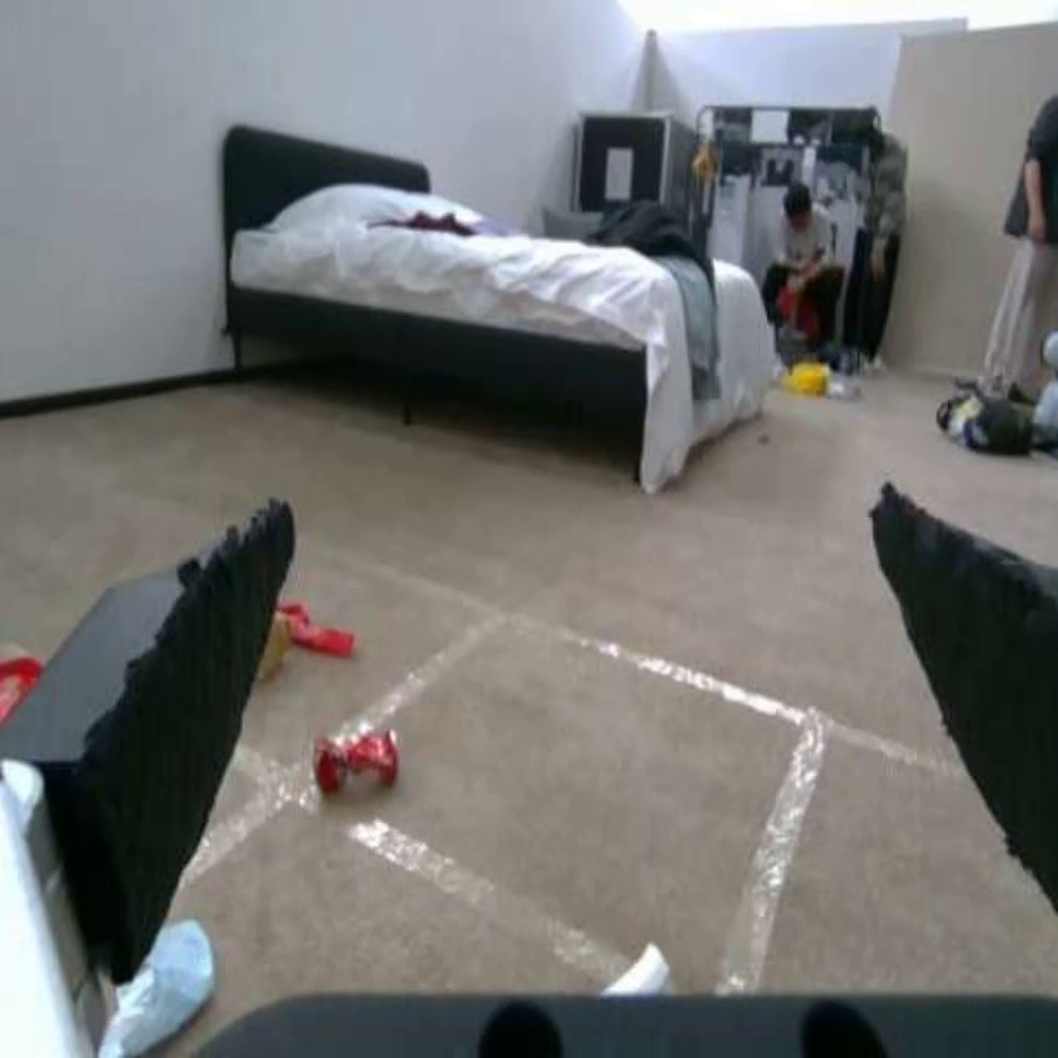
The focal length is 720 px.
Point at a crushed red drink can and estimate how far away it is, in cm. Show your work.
Position in the image: (365, 754)
Edge pixels: (313, 768), (399, 757)
Apparent size = √((399 - 313)² + (768 - 757)²) = 87 px
Real size ≈ 11.6 cm
Depth = focal length × real size / apparent size = 720 × 11.6 / 87 = 96.0 cm
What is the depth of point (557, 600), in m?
1.568
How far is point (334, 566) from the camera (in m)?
1.636
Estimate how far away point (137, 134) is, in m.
2.728
